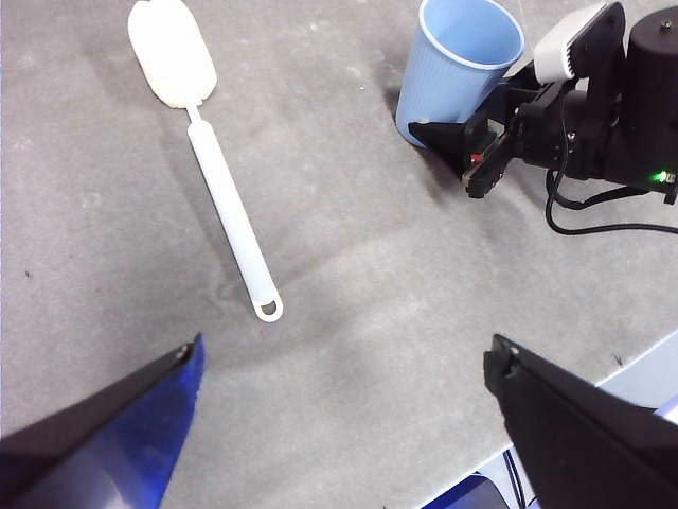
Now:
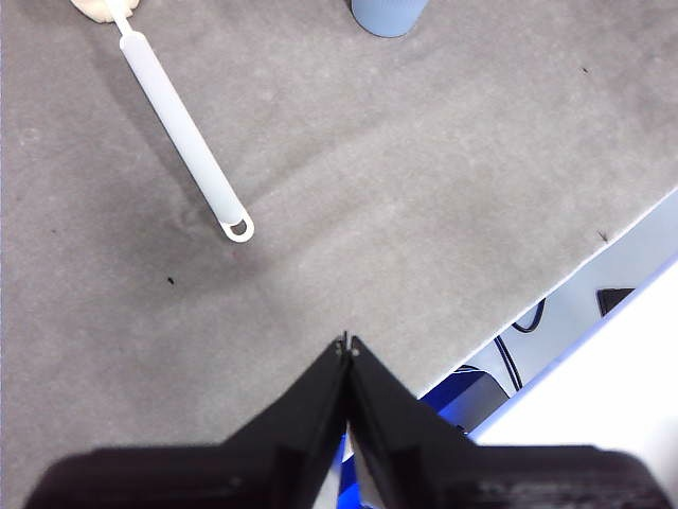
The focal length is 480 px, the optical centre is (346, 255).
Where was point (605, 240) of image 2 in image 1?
[620, 364]
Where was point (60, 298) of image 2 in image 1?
[92, 356]
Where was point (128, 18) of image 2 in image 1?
[198, 107]
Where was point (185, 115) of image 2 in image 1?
[236, 198]
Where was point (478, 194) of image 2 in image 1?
[498, 303]
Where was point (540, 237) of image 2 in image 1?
[557, 352]
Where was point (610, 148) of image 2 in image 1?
[629, 274]
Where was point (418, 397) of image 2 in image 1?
[423, 503]
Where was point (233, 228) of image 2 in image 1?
[263, 308]
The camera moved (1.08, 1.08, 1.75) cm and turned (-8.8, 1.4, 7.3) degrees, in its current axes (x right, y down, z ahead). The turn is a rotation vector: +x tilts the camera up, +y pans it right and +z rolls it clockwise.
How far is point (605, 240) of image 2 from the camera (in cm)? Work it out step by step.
Match in image 1: (620, 364)
Lens distortion: small
With the camera's turn undone = (620, 364) rotated by (8.8, -1.4, -7.3) degrees = (607, 254)
Shift in y = 254 - 240 = 14 px
Pixels from centre = 254 - 255 = -1 px
Depth = (focal length · move down - pixels from centre · move ahead) / shift = (480 · 1.08 - (-1) · 1.75) / 14 = (518.4 - (-1.75)) / 14 = 520.15 / 14 = 37.2 cm
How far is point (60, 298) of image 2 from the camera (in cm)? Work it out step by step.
Match in image 1: (92, 356)
Lens distortion: small
With the camera's turn undone = (92, 356) rotated by (8.8, -1.4, -7.3) degrees = (94, 313)
Shift in x = 94 - 60 = 34 px
Pixels from centre = 94 - 346 = -252 px
Depth = (focal length · move right - pixels from centre · move ahead) / shift = (480 · 1.08 - (-252) · 1.75) / 34 = (518.4 - (-441)) / 34 = 959.4 / 34 = 28.2 cm
